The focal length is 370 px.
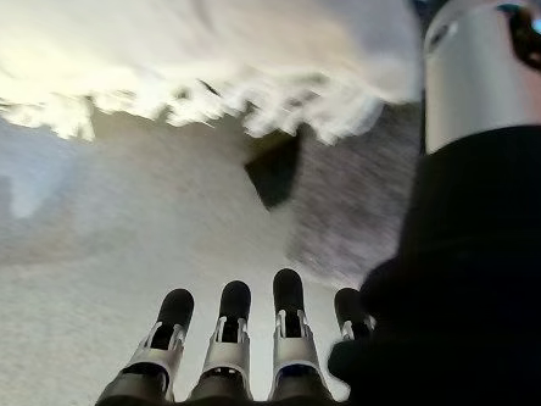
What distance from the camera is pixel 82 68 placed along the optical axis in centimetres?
22.8

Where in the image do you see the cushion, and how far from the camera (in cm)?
(179, 12), 15.9 cm

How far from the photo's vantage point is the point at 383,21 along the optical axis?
0.400 feet

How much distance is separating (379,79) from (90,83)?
0.640 ft

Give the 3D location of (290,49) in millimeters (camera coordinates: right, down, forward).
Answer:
(8, -59, 143)

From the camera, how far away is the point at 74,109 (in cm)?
29.4

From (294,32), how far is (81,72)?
0.529 feet

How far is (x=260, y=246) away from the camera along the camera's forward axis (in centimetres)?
44.6

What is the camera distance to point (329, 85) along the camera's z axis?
154 millimetres

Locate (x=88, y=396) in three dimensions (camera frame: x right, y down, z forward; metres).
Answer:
(-0.178, 0.189, 0.362)

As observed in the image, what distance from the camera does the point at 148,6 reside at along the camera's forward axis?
167 millimetres

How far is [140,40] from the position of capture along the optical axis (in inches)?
7.31

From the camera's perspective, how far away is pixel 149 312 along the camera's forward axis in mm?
397
